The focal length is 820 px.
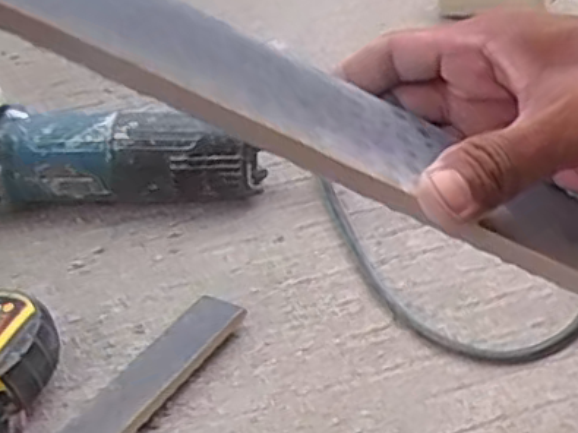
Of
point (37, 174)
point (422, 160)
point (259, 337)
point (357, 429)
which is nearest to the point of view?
point (422, 160)

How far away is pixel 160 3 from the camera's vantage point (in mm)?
284

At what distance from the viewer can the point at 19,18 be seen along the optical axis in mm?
227

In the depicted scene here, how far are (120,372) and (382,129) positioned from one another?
24.8 cm

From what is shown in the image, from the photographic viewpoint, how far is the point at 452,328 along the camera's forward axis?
0.48 m

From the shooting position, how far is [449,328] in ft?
1.58

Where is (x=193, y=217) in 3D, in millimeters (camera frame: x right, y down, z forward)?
(-65, 0, 562)

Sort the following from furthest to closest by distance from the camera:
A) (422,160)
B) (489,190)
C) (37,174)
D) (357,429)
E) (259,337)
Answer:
(37,174), (259,337), (357,429), (422,160), (489,190)

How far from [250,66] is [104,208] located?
0.31m

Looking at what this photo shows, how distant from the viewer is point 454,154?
0.26m

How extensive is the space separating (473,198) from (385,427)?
21.3 centimetres

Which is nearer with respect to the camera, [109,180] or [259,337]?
[259,337]

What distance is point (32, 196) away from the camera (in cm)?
55.6

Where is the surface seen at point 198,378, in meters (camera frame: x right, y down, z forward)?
(-0.050, 0.089, 0.455)

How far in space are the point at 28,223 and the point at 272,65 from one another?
0.33m

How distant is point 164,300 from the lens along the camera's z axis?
50.6cm

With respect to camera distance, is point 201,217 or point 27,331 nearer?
point 27,331

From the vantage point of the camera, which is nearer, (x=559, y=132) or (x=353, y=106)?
(x=559, y=132)

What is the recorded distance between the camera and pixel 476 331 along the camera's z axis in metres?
0.48

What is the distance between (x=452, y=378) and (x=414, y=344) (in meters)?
0.03

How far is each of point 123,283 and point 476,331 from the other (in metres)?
0.22

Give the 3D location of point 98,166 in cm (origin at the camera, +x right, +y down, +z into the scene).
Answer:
(-12.9, -3.4, 55.5)

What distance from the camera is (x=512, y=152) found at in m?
0.25
